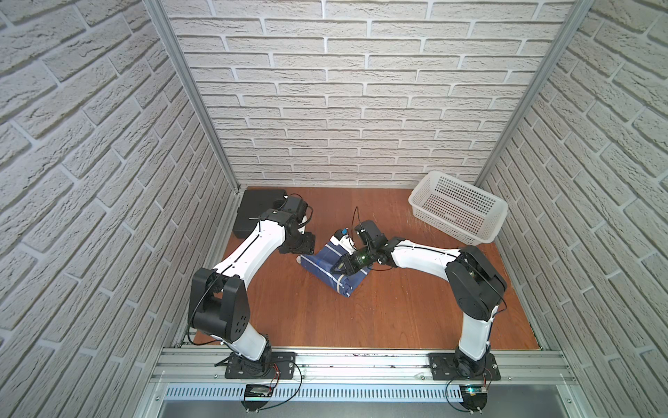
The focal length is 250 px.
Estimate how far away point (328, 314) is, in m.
0.857
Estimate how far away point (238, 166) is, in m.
1.183
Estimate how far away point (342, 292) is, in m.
0.828
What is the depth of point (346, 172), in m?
1.205
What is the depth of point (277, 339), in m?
0.810
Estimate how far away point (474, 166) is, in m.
1.168
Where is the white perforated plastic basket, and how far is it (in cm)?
(469, 215), 112.0 cm
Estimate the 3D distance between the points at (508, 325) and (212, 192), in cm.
121.7
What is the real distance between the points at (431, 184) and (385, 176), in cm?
22.0
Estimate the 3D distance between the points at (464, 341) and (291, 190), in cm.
91.6
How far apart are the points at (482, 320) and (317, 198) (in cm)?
85.2
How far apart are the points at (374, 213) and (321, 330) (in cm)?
53.3
